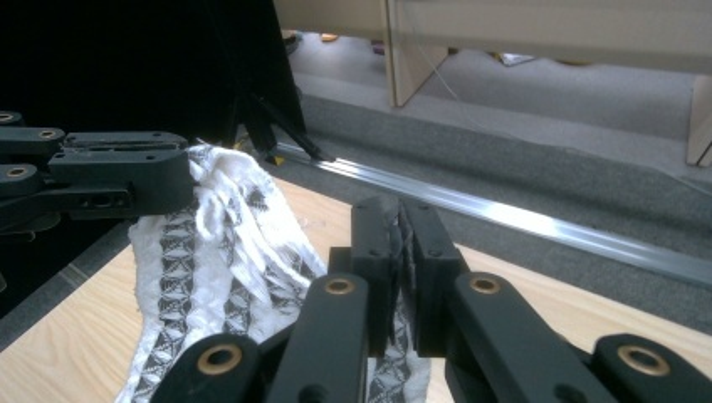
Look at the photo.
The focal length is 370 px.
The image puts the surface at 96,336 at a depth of 0.4 m.
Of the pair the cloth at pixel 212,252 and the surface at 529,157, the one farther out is the surface at 529,157.
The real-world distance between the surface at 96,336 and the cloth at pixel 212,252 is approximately 0.4 m.
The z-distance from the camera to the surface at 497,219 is 1.2 m.
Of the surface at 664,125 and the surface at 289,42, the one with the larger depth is the surface at 289,42.
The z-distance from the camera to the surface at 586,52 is 1.2 m.
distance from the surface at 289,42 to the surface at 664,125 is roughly 2.1 m
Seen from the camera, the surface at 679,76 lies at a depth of 1.6 m.
